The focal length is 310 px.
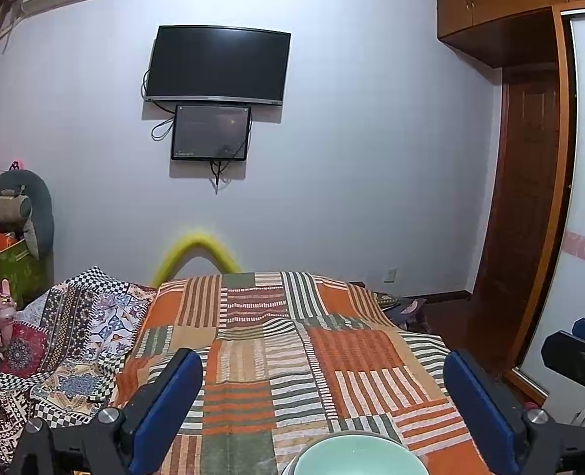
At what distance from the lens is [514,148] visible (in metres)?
1.80

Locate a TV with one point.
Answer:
[219, 64]

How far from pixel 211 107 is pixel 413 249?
5.249 ft

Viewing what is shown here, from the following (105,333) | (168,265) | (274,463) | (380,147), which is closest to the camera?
(274,463)

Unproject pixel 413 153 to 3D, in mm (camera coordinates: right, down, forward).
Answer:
(789, -574, 1876)

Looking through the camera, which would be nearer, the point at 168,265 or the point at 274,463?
the point at 274,463

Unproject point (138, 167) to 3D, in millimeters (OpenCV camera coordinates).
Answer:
(-829, -385, 1479)

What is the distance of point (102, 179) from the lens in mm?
1433

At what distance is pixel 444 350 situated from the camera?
0.61 metres

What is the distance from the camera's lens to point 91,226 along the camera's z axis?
146.8cm

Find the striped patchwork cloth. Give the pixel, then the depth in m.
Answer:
(273, 341), 0.628 m

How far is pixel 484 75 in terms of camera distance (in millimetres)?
1872

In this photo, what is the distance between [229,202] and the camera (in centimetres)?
165.7

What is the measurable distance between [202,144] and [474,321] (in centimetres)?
221.9

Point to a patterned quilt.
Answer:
(48,367)

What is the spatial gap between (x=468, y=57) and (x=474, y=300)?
78.72 inches

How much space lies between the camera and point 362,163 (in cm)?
180.3

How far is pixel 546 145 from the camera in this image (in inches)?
59.41

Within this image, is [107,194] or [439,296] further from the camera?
[439,296]

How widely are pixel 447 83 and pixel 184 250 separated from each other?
206.7cm
